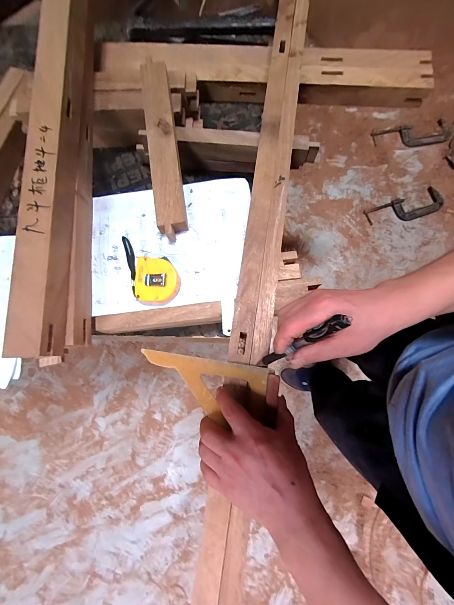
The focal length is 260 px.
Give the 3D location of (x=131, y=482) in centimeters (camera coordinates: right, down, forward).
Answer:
(-40.3, 76.0, 110.9)

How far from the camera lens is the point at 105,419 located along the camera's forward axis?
1161mm

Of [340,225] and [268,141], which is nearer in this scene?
[268,141]

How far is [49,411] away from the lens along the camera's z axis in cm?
116.7

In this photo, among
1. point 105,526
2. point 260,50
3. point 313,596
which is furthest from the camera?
point 105,526

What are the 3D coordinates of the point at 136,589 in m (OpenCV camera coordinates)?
(-0.359, 1.140, 1.047)

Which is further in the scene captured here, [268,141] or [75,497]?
[75,497]

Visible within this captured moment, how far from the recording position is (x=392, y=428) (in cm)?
37.2

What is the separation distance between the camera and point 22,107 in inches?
19.63

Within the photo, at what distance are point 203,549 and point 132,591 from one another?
1184 millimetres

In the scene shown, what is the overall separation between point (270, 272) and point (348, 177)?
1.214 m

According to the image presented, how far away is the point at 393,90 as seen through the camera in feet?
1.730

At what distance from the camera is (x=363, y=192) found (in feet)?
4.234

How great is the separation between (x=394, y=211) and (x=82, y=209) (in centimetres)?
135.2

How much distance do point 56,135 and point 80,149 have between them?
0.064 m

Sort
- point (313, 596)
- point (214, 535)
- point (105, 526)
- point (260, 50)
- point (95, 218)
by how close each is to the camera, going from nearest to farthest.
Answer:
1. point (313, 596)
2. point (214, 535)
3. point (95, 218)
4. point (260, 50)
5. point (105, 526)

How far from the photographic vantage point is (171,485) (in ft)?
3.628

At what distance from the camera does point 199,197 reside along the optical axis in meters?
0.450

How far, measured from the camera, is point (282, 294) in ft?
1.370

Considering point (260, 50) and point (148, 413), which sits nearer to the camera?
point (260, 50)

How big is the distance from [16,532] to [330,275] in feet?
5.599

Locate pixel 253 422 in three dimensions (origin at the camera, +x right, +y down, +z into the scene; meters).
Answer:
(0.029, 0.134, 0.294)

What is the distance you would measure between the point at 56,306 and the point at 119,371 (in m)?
0.959
